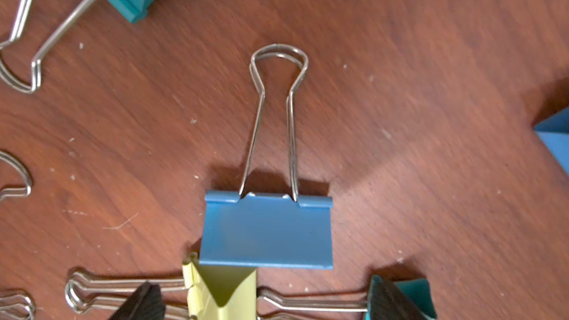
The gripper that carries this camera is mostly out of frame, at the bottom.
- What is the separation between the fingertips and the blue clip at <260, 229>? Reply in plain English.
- From the end effector fingertips to the blue clip at <260, 229> it is 2.6 cm.
